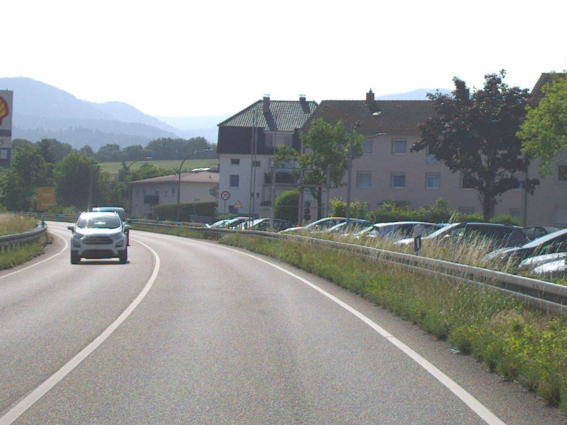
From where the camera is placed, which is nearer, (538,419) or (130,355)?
(538,419)

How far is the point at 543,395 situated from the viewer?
14.2 m

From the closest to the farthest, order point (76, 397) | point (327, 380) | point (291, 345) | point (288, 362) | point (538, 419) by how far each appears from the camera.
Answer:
point (538, 419) → point (76, 397) → point (327, 380) → point (288, 362) → point (291, 345)

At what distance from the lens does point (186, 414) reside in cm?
1302

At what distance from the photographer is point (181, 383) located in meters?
15.4

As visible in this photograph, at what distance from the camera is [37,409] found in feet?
43.9

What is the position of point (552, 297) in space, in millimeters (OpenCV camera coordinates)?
(2959, 927, 18305)

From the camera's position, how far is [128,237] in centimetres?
5337

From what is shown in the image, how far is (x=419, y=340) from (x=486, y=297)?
100 cm

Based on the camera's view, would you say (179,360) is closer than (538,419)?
No

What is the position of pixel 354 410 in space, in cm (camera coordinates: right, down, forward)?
(57, 158, 1334)

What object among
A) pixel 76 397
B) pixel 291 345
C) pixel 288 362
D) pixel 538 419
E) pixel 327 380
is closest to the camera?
pixel 538 419

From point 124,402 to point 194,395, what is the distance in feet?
2.74

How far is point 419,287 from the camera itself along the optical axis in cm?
2641

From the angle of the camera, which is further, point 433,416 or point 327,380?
point 327,380

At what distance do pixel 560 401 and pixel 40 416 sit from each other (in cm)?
406

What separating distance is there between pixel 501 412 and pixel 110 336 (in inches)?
349

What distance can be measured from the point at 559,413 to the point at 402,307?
1317 centimetres

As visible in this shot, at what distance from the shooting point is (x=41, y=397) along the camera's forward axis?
14280mm

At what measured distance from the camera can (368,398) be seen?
14299 mm

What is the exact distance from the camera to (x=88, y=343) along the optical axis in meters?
20.2

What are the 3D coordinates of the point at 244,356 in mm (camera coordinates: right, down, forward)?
(-438, 1590, 18515)

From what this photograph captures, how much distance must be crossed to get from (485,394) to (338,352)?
4.45 metres
